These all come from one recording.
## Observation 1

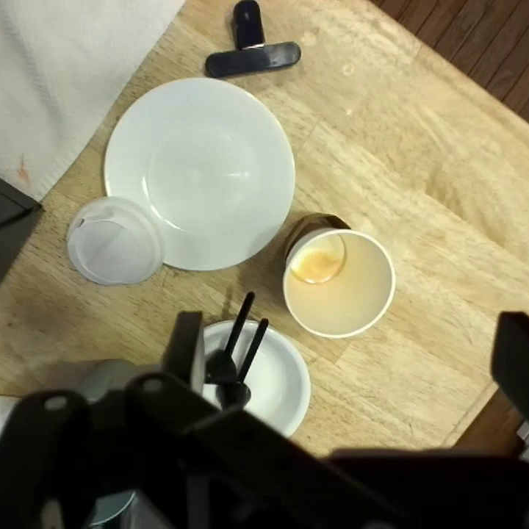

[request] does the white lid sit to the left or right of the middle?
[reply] Left
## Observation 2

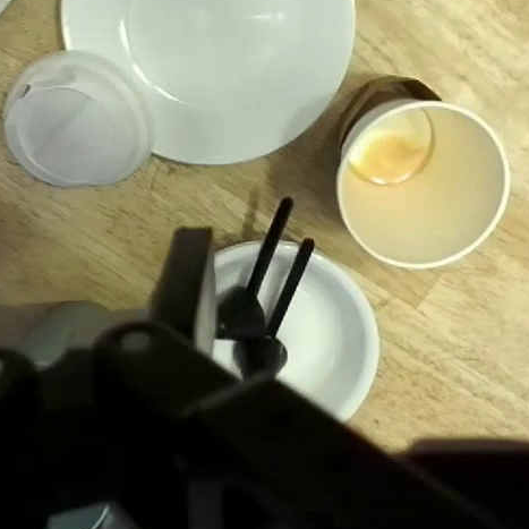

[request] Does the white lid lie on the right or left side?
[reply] Left
